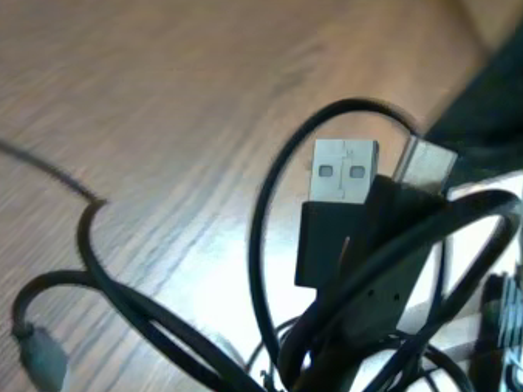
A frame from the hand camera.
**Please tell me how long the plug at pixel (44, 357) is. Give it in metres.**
In real life, the plug at pixel (44, 357) is about 0.028 metres long.

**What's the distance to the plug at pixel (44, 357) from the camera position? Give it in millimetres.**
In this image, the depth of the plug at pixel (44, 357) is roughly 207 millimetres.

